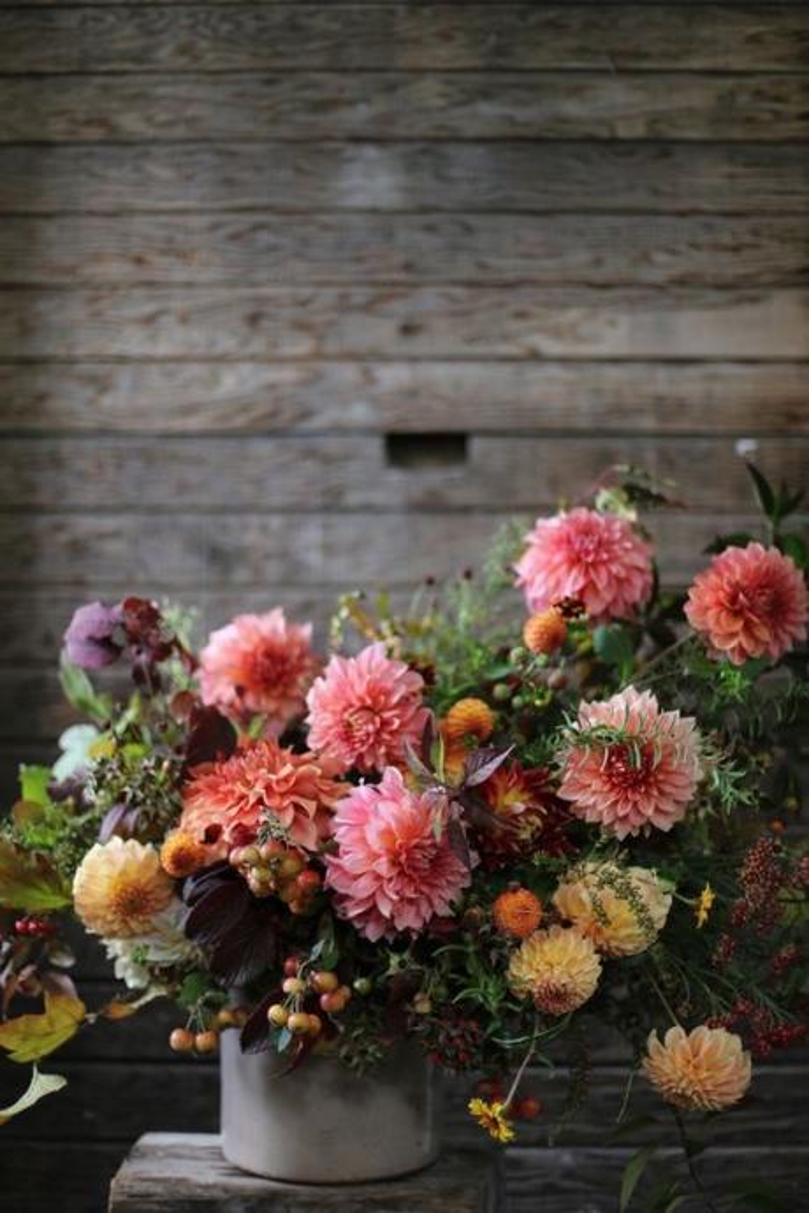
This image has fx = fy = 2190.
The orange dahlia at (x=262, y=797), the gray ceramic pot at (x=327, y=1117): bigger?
The gray ceramic pot is the bigger object.

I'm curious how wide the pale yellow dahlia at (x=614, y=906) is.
Probably around 0.08 m.

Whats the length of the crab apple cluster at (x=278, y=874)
Best guess, 0.07 m.

